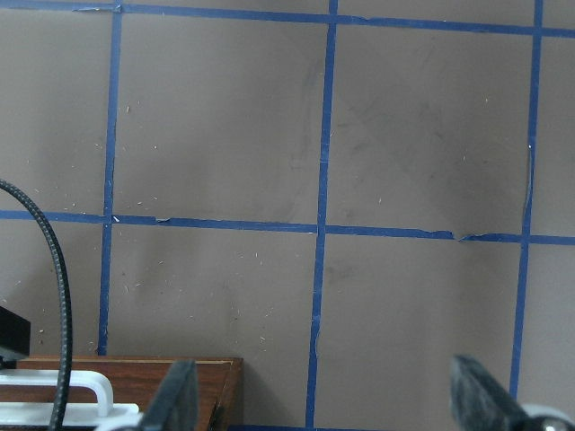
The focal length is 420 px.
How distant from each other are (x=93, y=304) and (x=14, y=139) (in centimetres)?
20.7

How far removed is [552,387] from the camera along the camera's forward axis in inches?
19.30

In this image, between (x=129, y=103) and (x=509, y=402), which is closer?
(x=509, y=402)

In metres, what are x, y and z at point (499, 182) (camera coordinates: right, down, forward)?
(0.243, -0.039, 0.480)

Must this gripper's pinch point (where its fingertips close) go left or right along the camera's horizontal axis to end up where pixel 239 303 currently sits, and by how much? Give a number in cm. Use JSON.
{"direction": "left", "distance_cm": 6.9}

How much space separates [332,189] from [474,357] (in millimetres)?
259

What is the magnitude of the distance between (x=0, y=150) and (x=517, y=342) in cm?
63.4

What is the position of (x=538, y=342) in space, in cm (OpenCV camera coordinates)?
(29.3, 14.8, 48.8)

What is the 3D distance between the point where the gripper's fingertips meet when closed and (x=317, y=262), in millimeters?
321

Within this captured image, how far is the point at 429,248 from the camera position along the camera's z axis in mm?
482

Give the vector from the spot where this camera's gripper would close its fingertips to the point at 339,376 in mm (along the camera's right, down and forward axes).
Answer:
(47, 129, 325)

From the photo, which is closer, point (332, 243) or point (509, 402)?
point (509, 402)

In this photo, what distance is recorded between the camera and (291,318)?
1.583 feet

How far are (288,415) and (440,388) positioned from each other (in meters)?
0.181

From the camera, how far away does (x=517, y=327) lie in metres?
0.487

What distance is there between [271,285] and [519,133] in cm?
33.4

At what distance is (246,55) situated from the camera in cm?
47.0

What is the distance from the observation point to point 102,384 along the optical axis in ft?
1.061

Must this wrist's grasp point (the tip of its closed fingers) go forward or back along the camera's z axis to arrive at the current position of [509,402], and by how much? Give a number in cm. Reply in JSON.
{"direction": "back", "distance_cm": 4.8}

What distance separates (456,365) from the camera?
0.140 m

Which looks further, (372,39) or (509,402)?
(372,39)

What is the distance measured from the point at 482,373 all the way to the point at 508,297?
409mm

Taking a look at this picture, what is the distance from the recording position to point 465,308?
1.592 ft

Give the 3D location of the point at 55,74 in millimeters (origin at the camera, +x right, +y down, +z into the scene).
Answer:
(-262, -160, 467)

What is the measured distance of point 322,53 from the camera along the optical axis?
0.471 meters
